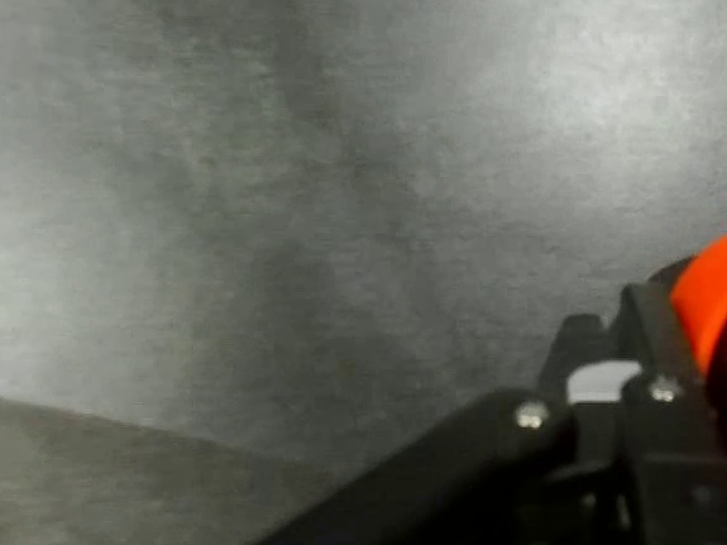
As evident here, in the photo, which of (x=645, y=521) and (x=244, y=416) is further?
(x=244, y=416)

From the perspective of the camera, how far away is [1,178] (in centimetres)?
19.5

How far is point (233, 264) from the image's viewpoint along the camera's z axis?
19.2cm

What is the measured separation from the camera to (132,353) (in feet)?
0.635

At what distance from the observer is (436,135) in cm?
18.9

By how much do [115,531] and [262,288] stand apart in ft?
0.181

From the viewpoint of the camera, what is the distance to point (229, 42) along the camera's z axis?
0.192 metres

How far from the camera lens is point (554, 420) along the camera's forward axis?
0.115 meters

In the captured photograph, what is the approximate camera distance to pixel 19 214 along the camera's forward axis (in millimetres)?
195

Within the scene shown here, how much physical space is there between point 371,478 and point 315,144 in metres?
0.097

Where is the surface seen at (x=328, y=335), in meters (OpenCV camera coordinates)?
(-0.007, 0.013, 0.191)

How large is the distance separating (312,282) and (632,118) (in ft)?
0.242

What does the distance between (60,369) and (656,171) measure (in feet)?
0.412

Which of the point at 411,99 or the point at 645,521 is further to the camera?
the point at 411,99

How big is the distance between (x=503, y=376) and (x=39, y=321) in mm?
92

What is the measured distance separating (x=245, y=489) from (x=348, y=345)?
0.035 meters

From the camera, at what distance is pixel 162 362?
19.3 centimetres

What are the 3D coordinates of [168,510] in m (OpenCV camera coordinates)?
(-0.037, 0.047, 0.193)

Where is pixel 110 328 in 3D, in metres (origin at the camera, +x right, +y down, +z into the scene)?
(-0.049, 0.011, 0.194)

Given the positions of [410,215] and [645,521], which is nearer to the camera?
[645,521]

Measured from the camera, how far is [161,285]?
0.193 metres
